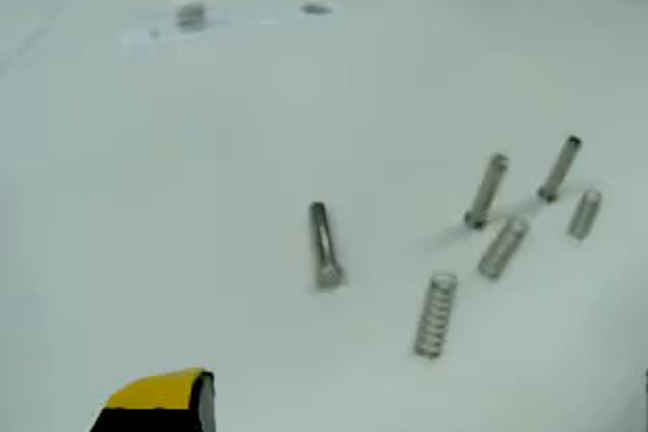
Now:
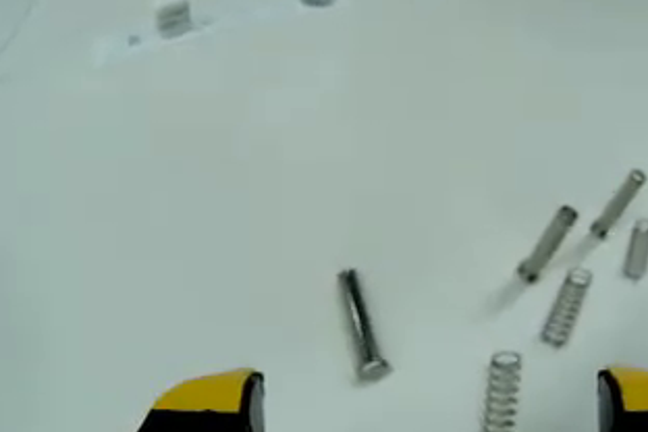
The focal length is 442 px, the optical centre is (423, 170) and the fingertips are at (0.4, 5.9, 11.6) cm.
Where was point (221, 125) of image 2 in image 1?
[226, 100]
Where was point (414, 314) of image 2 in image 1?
[370, 242]
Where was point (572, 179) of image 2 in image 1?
[525, 154]
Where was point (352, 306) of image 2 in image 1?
[320, 229]
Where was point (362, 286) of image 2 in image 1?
[329, 216]
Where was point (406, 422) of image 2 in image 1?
[353, 323]
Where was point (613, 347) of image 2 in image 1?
[549, 291]
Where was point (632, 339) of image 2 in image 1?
[569, 287]
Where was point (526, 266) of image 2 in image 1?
[472, 214]
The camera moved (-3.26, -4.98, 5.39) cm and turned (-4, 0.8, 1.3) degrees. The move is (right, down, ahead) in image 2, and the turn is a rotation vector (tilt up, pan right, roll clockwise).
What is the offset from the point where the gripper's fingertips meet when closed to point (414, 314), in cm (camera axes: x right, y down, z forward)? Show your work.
In image 1: (370, 242)
Lens distortion: small
Corrected for the turn = (370, 242) rotated by (4, -0.8, -1.3) degrees = (366, 212)
Shift in y = 212 - 314 = -102 px
Pixels from centre = 212 - 170 = 42 px
Depth = (focal length * move down - pixels from centre * move ahead) / shift = (442 * (-4.98) - 42 * 5.39) / (-102) = (-2201.16 - 226.38) / (-102) = -2427.54 / (-102) = 23.8 cm
Right of the camera ~ -0.5 cm
Down from the camera ~ 8.1 cm
From the fingertips = (right, down, depth) - fingertips = (-0.5, 8.1, 23.8) - (0.4, 5.9, 11.6) = (-0.9, 2.2, 12.2) cm
Between the fingers? no
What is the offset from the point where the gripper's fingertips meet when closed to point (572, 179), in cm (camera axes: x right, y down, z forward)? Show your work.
In image 1: (525, 154)
Lens distortion: small
Corrected for the turn = (525, 154) rotated by (4, -0.8, -1.3) degrees = (518, 121)
Shift in y = 121 - 179 = -58 px
Pixels from centre = 121 - 170 = -49 px
Depth = (focal length * move down - pixels from centre * move ahead) / shift = (442 * (-4.98) - (-49) * 5.39) / (-58) = (-2201.16 - (-264.11)) / (-58) = -1937.05 / (-58) = 33.4 cm
Right of the camera ~ 11.7 cm
Down from the camera ~ 0.7 cm
From the fingertips = (right, down, depth) - fingertips = (11.7, 0.7, 33.4) - (0.4, 5.9, 11.6) = (11.3, -5.2, 21.8) cm
Between the fingers? no
